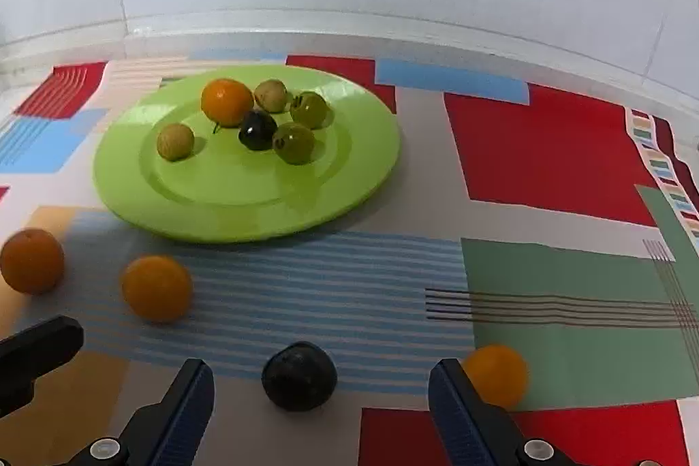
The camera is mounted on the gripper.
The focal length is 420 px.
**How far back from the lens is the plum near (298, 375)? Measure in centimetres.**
16 cm

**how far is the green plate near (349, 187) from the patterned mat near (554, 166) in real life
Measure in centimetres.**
19 cm

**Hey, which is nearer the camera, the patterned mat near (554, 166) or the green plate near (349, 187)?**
the green plate

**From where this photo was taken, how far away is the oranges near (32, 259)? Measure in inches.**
7 in

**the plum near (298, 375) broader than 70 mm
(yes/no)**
no

